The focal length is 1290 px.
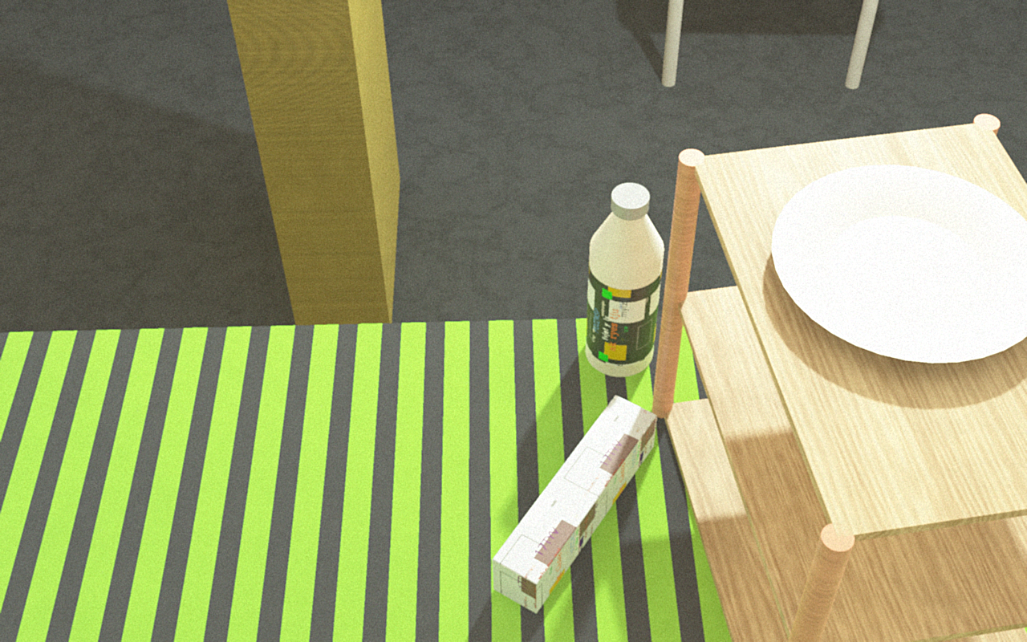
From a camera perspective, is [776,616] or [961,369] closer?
[961,369]

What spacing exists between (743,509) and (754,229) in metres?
0.285

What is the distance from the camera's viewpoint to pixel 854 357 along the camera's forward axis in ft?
2.565

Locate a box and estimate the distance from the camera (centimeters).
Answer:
(574,504), 100.4 centimeters

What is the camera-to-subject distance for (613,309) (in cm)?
108.2

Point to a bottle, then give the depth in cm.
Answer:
[623,286], 105.8 cm

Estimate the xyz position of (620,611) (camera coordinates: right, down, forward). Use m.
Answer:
(0.082, 0.224, 0.992)

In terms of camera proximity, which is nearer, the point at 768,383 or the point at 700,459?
the point at 768,383

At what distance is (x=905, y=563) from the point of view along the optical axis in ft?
2.781

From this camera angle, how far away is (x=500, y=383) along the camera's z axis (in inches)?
45.03

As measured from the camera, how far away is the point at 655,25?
2825mm

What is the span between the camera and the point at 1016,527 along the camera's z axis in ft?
2.838

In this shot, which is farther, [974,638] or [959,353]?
[974,638]

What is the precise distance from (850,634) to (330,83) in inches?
48.75

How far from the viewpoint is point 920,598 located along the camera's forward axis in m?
0.831

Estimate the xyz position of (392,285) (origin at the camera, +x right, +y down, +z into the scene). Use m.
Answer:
(-0.214, -0.063, 2.288)

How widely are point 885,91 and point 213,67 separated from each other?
141.3 cm

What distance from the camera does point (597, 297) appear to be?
1.085 meters

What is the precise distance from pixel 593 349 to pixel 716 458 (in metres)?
0.147
